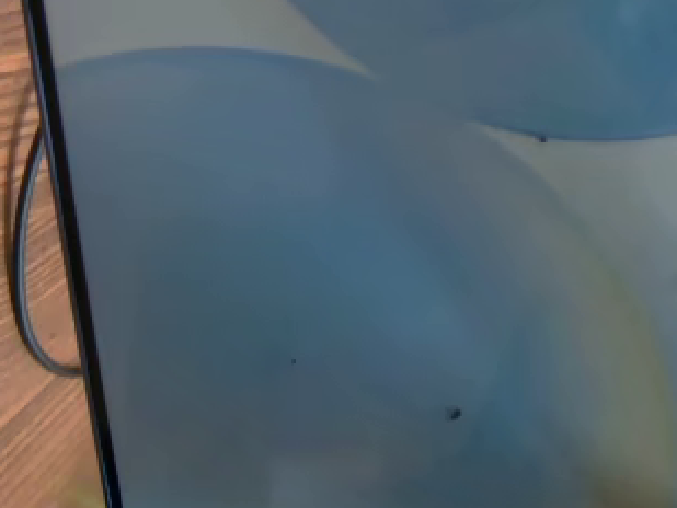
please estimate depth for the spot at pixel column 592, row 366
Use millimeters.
74 mm

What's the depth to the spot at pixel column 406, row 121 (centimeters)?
7.0 cm

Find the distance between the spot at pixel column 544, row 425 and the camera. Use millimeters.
77 mm

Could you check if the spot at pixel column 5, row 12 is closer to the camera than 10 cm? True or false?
False

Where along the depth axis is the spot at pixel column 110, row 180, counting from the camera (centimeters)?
7.6 cm

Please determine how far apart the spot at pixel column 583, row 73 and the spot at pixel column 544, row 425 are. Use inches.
1.5 in

